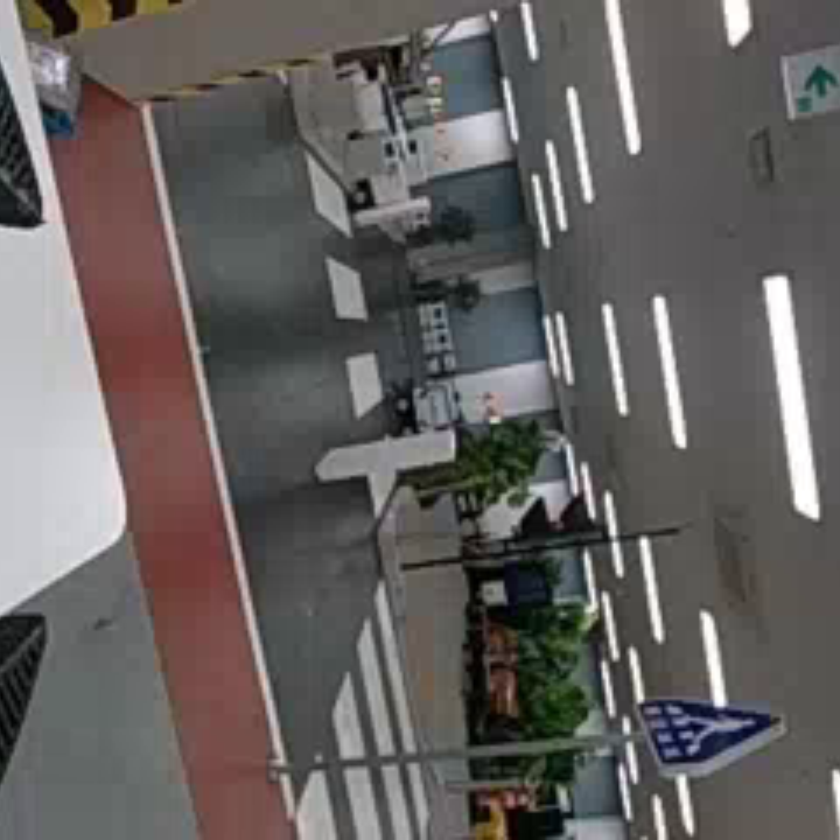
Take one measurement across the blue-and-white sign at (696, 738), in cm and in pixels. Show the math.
True span ≈ 45.1 cm
Opposite edges: (649, 738), (778, 738)
Apparent span = 778 - 649 = 129 px
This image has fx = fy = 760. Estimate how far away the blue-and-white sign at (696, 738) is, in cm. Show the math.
Depth = focal length * true span / apparent span = 760 * 45.1 / 129 = 265.7 cm
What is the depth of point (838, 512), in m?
3.586
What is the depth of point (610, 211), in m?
7.555
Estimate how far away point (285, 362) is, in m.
4.713
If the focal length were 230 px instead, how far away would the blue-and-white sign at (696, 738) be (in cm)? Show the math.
Depth = focal length * true span / apparent span = 230 * 45.1 / 129 = 80.4 cm
